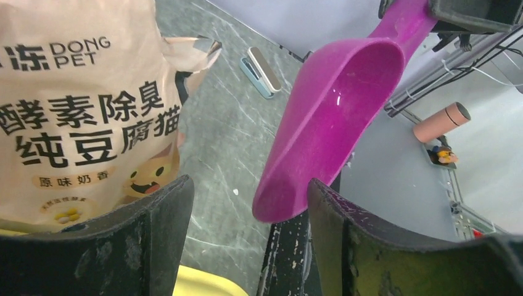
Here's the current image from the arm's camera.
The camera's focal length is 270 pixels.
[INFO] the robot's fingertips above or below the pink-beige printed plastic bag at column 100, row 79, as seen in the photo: Below
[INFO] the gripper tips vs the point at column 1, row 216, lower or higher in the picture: Higher
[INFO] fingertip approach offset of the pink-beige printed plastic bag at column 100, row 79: 53mm
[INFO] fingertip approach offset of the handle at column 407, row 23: 66mm
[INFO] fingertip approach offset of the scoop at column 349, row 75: 56mm
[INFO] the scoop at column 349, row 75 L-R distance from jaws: Right 59mm
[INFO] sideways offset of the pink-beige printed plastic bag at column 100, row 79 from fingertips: Left 92mm
